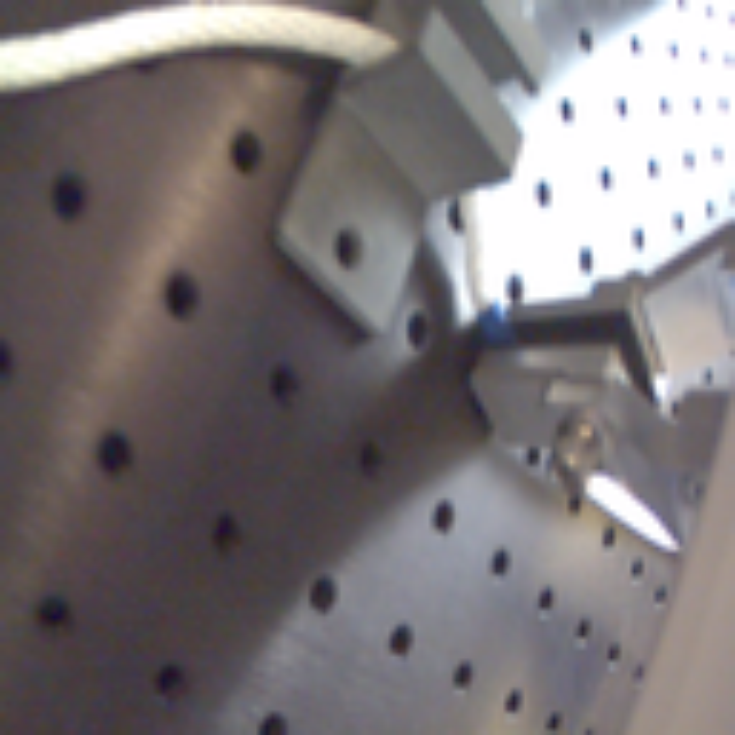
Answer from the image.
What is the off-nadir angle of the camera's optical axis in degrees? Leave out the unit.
35
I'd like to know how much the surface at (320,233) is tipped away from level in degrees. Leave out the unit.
2
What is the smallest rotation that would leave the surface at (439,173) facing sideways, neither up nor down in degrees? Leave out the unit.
3
